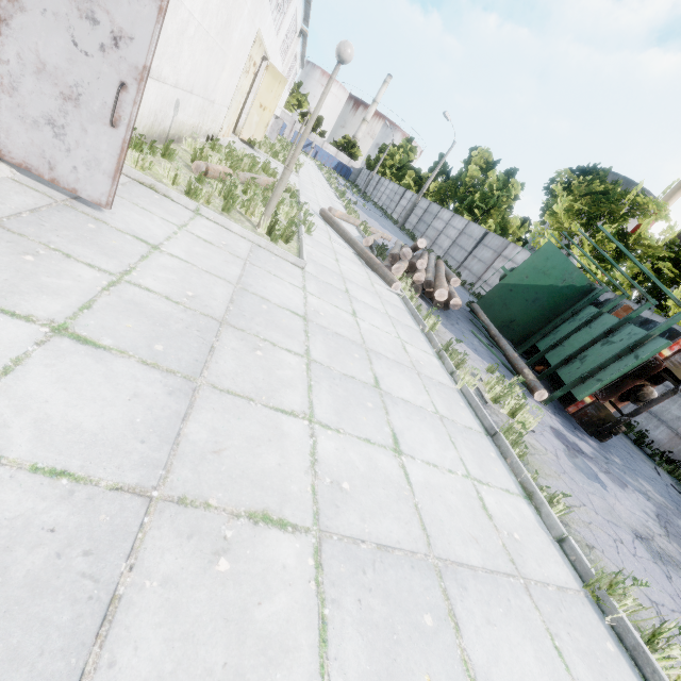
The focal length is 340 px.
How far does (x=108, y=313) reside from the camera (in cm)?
275

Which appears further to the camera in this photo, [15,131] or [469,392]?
[469,392]

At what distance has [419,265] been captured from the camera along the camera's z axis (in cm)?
1091

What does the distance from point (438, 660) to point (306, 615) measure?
2.86ft

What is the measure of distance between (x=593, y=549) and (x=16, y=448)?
5.45 metres

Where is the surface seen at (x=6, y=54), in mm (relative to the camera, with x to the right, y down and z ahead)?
(-3090, -2647, 3154)

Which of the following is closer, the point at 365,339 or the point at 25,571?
the point at 25,571

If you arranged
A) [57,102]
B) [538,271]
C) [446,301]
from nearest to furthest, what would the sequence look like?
[57,102] → [446,301] → [538,271]

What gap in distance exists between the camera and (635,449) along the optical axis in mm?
10141

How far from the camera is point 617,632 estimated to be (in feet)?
9.83

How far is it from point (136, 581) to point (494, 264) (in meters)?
23.7

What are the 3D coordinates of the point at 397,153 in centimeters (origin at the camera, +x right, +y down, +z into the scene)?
(935, -3068, 5594)

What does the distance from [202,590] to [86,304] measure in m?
2.27

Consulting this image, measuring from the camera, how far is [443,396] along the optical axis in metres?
5.22

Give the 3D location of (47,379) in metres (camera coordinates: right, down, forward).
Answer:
(-1.75, 0.23, 2.04)

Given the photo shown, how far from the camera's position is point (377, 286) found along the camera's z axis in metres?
8.68

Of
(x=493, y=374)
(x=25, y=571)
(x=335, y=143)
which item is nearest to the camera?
(x=25, y=571)

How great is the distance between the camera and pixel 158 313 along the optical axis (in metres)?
3.09

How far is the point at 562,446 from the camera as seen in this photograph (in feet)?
21.3

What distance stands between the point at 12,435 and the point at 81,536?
2.13 ft

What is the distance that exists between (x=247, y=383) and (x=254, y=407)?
0.27 metres

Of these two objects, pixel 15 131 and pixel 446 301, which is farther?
pixel 446 301

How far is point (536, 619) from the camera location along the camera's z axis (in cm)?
263
